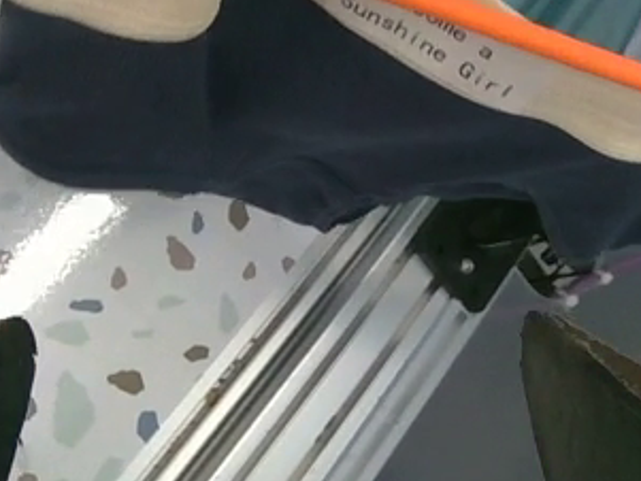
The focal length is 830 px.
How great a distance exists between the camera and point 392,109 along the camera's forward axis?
0.842 ft

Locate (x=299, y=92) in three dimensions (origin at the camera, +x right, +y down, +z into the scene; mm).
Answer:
(-7, -47, 261)

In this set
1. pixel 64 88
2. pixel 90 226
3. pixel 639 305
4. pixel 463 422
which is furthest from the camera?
pixel 639 305

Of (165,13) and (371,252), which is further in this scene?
(371,252)

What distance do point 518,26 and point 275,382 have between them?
30.7cm

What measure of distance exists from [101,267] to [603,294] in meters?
0.377

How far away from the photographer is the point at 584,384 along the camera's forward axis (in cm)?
11.6

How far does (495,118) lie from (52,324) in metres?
0.241

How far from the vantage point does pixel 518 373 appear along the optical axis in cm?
56.2

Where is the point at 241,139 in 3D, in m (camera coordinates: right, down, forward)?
(-0.027, -0.035, 0.284)

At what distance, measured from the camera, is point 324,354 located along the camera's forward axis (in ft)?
1.567

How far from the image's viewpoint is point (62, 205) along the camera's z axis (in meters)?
0.390

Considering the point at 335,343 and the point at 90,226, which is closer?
the point at 90,226

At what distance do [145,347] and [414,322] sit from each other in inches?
6.79

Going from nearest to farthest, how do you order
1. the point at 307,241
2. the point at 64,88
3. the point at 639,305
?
the point at 64,88 → the point at 307,241 → the point at 639,305

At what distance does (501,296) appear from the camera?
55.2 centimetres

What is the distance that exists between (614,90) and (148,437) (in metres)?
0.296

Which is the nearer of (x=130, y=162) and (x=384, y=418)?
(x=130, y=162)

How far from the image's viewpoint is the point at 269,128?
278 millimetres

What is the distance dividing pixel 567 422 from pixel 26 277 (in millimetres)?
310

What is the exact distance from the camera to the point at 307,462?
47.2cm

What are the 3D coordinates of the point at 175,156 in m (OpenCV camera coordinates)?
(-0.049, -0.028, 0.279)

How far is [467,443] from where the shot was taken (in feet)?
1.761
